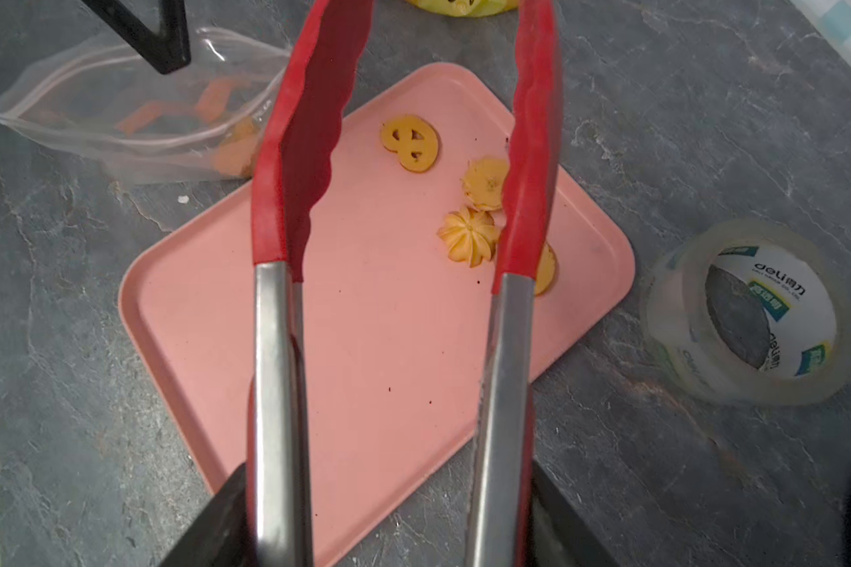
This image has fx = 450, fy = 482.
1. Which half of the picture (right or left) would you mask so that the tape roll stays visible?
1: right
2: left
2: left
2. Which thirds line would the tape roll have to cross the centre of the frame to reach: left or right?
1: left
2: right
1: left
